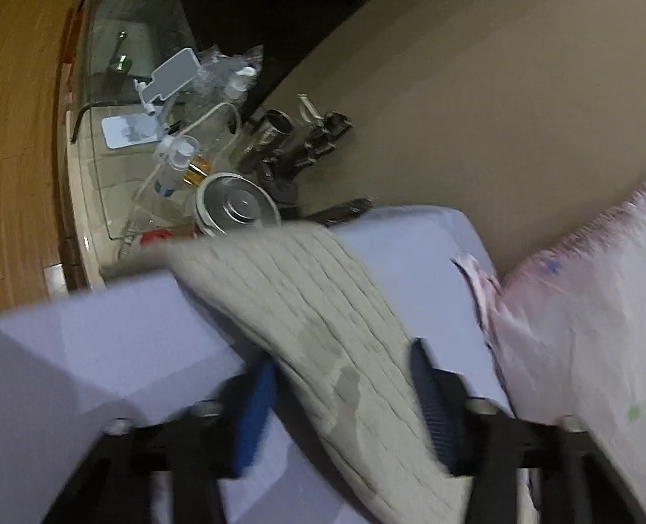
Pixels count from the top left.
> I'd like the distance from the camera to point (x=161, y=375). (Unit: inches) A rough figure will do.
Roughly 3 inches from the viewpoint.
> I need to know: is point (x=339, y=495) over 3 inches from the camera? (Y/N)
Y
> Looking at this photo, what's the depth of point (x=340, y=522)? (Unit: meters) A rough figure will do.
It's about 0.09 meters away.
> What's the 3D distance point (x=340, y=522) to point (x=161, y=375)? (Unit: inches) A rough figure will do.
Around 3 inches.
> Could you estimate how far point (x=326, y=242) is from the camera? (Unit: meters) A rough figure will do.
Close to 0.14 meters.
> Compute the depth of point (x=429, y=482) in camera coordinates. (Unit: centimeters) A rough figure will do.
Looks like 12 centimeters.
